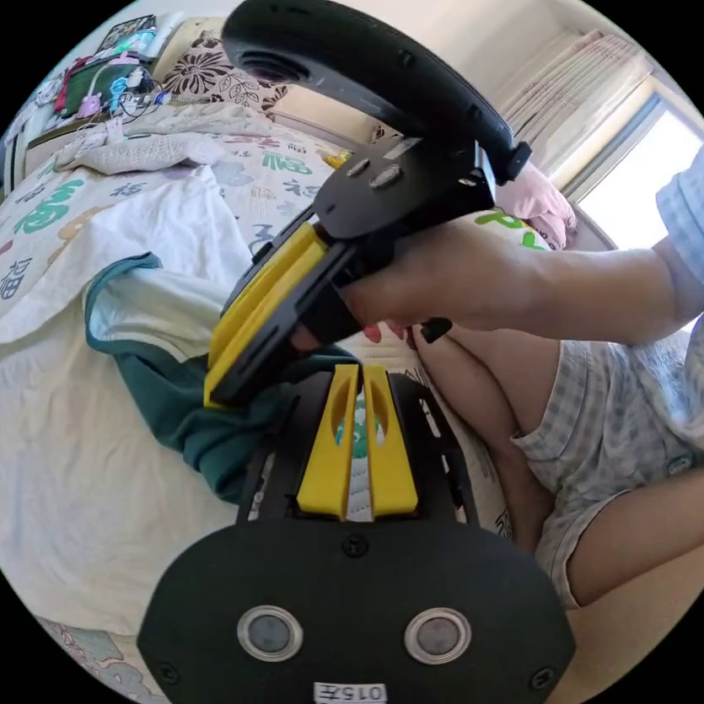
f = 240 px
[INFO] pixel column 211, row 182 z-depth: 0.336 m
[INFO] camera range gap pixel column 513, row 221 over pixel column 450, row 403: 0.321 m
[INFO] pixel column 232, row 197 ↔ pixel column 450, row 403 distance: 0.487 m
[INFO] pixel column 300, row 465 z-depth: 0.070 m
